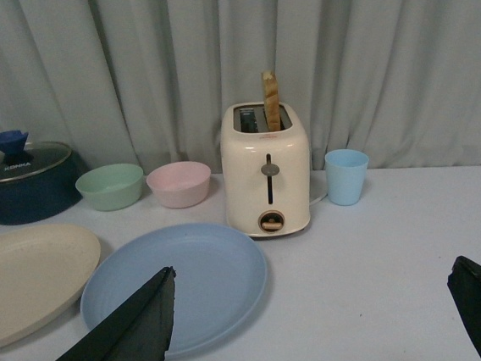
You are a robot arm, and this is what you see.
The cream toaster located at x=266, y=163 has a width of 12.6cm.
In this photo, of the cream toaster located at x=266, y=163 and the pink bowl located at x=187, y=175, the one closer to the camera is the cream toaster.
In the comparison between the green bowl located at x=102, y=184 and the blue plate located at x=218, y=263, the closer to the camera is the blue plate.
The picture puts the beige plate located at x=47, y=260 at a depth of 49.4cm.
